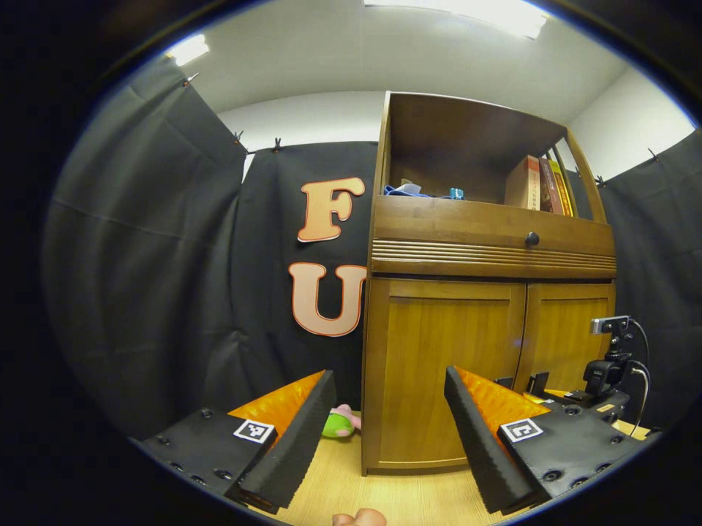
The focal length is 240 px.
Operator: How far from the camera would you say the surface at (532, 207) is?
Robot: 0.483m
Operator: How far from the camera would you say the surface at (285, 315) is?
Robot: 0.936m
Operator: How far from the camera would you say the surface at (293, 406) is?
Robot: 0.096m
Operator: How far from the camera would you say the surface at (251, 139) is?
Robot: 1.194m
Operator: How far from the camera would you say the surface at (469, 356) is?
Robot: 0.328m
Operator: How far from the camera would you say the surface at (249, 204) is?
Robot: 0.976m
